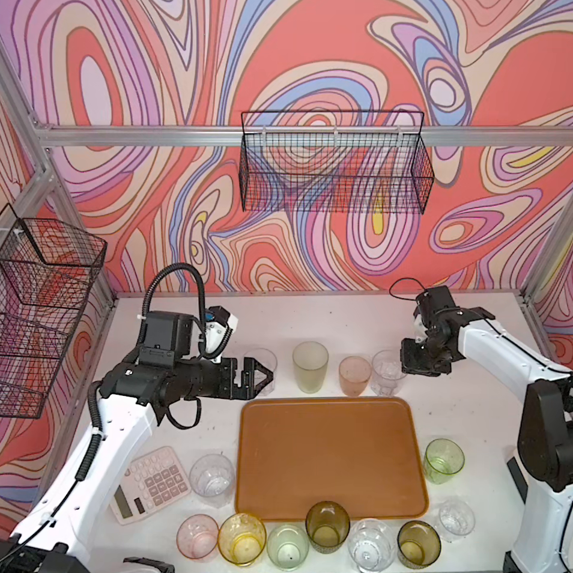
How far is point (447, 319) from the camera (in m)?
0.732
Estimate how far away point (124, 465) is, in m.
0.498
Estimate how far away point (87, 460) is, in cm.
46.1
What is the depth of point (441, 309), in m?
0.796
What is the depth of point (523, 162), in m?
0.979
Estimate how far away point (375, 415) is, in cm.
98.4
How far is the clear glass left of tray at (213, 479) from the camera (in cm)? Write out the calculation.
True span ≈ 9.7 cm
Endpoints: (196, 496), (230, 462)
Apparent span = √((230 - 196)² + (496 - 462)²) = 48 px
Focal length ≈ 440 px
Depth = focal length · true span / apparent span = 440 · 9.7 / 48 = 88.9 cm
